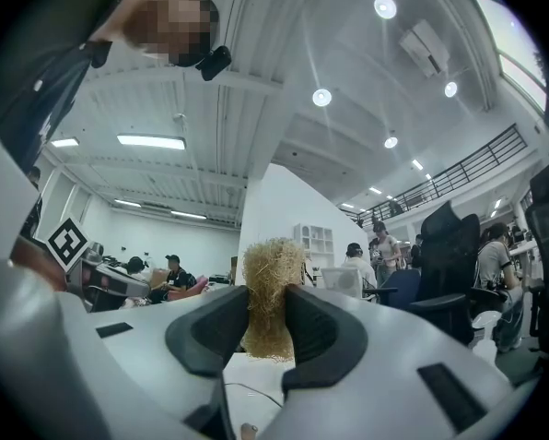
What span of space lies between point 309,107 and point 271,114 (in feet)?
13.057

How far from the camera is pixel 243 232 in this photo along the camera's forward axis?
2156 millimetres

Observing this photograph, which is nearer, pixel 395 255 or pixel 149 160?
pixel 395 255

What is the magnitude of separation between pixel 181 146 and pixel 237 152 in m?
0.876

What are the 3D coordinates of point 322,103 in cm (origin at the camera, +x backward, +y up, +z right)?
(-299.2, 311.2, 134.4)

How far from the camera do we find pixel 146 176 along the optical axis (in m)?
2.620

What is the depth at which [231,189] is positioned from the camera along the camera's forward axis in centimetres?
325.5

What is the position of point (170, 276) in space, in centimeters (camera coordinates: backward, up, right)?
(-204.7, -102.7, -183.7)

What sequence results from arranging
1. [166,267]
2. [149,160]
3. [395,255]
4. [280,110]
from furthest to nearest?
1. [166,267]
2. [149,160]
3. [395,255]
4. [280,110]

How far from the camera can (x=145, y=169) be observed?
2163mm

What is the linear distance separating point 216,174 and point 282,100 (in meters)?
1.978

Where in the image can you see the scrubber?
(270, 295)

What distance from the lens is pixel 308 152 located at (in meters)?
5.926

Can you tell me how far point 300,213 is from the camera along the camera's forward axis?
3481mm

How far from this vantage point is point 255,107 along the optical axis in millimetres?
1381

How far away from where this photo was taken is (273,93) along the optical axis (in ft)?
3.531

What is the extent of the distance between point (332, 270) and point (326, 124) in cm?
540.4

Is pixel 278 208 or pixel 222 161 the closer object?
pixel 222 161
